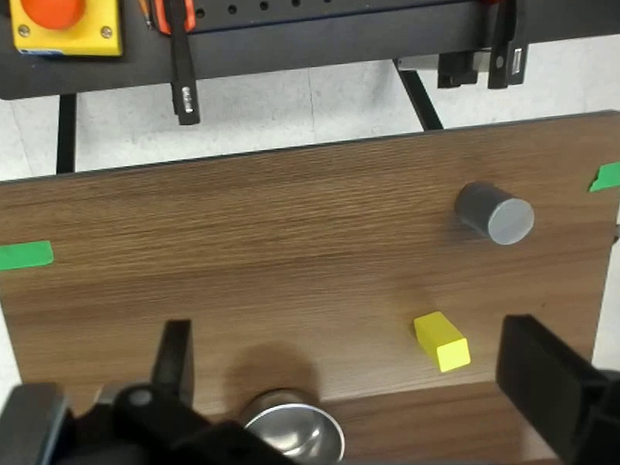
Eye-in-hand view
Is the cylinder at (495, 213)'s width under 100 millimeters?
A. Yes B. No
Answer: A.
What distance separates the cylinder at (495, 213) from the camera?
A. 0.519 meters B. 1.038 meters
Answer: A.
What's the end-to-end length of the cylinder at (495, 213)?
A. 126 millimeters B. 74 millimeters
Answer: B.
